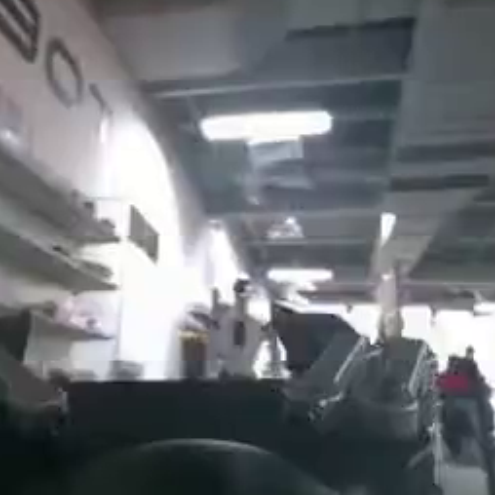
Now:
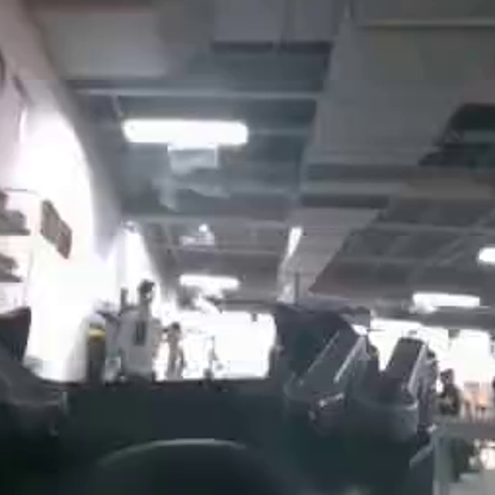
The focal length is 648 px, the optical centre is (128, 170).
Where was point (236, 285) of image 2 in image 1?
[329, 277]
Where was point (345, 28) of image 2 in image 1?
[428, 1]
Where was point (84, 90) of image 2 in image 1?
[160, 93]
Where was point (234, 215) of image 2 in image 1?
[322, 205]
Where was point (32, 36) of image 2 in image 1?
[105, 44]
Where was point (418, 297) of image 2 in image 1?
out of view
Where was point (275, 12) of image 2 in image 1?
out of view
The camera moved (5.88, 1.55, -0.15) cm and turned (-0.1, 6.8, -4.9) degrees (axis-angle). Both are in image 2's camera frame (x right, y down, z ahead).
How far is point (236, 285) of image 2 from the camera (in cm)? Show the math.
In image 1: (329, 277)
Lens distortion: small
Without the rotation = (329, 277) rotated by (0.1, -6.8, 4.9) degrees = (238, 286)
Shift in x = 238 − 236 = 2 px, too small to triangulate
Estimated depth ≈ 854.3 cm
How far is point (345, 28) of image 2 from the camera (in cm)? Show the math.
In image 1: (428, 1)
Lens distortion: small
Without the rotation = (428, 1) rotated by (0.1, -6.8, 4.9) degrees = (352, 30)
Shift in x = 352 − 345 = 7 px, too small to triangulate
Estimated depth ≈ 451.3 cm
